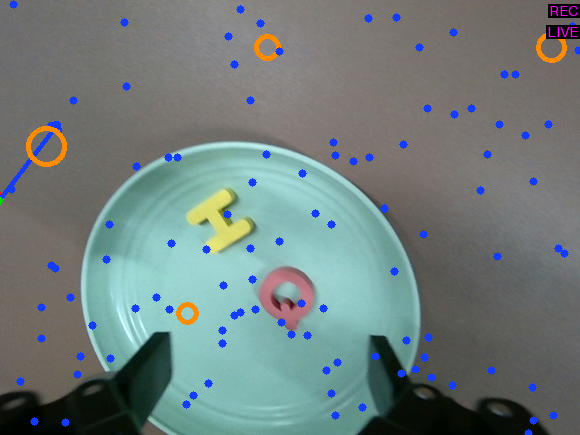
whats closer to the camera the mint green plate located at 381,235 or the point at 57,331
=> Closer: the mint green plate located at 381,235
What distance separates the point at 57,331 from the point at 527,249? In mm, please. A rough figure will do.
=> About 319 mm apart.
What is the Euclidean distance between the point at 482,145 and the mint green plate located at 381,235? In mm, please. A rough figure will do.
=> Just about 75 mm.
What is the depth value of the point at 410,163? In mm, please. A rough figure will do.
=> Roughly 198 mm from the viewpoint.
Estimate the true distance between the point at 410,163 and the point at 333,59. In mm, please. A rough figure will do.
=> About 72 mm.
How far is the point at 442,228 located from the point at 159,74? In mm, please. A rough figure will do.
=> Looks like 189 mm.
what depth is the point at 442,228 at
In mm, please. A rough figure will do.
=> That's 204 mm.
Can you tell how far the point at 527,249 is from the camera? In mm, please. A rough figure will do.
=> Around 201 mm.
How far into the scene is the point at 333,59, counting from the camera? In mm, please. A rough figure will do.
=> Looks like 192 mm.
